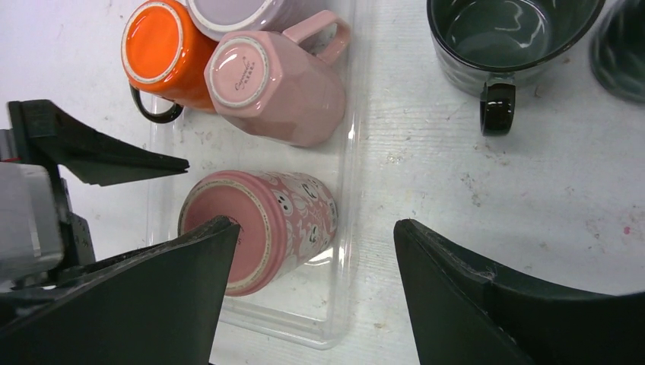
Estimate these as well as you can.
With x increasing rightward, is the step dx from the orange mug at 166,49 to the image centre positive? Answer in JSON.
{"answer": "yes"}
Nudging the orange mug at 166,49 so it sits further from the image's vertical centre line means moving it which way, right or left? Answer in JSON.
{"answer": "left"}
